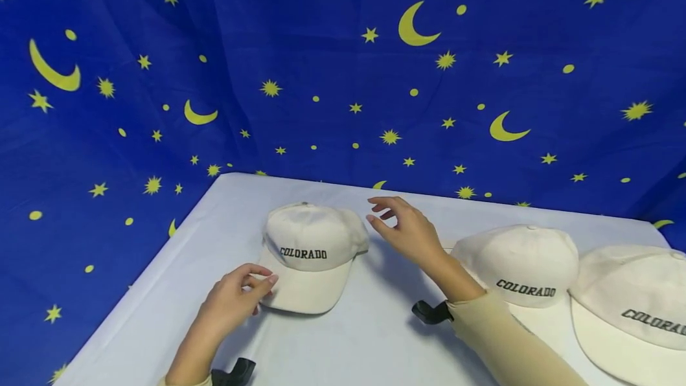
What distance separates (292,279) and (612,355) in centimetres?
54.7

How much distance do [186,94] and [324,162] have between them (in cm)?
32.7

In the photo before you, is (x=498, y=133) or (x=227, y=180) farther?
(x=227, y=180)

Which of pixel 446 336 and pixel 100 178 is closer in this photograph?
pixel 100 178

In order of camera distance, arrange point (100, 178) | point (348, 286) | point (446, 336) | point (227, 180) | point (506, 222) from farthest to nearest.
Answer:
point (227, 180) > point (506, 222) > point (348, 286) > point (446, 336) > point (100, 178)

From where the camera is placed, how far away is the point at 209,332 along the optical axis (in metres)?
0.37

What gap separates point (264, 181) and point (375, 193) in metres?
0.29

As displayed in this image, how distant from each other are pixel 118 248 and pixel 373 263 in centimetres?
45.6

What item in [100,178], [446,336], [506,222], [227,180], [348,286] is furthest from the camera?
[227,180]

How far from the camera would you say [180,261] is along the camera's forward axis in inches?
23.72

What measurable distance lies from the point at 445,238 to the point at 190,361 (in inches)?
18.94

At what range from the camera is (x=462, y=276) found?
43.2 centimetres

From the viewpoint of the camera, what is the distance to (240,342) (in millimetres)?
489

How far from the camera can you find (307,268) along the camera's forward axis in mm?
538

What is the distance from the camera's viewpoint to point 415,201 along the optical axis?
2.313ft

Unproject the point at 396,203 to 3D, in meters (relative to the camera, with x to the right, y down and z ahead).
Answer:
(0.087, 0.020, 0.503)

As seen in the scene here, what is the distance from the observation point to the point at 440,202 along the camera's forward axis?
2.322ft

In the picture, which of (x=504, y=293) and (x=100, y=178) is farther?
(x=504, y=293)

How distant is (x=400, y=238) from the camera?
0.47 m

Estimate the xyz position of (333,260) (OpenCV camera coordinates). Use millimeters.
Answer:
(-17, 135, 549)

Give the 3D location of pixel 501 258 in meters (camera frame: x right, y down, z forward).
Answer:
(0.254, 0.118, 0.499)

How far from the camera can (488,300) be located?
16.25 inches

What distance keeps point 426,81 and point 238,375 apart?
0.60 metres
